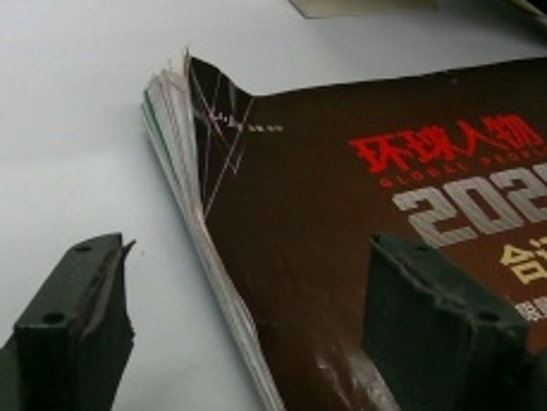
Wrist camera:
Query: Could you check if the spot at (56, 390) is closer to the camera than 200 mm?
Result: yes
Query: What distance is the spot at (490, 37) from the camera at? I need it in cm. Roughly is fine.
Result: 29 cm
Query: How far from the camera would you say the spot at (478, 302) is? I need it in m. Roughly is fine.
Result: 0.08 m
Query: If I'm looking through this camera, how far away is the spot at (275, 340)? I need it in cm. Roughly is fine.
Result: 13 cm
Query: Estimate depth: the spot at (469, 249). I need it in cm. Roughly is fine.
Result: 16 cm
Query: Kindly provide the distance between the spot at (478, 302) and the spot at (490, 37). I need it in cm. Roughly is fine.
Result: 25 cm
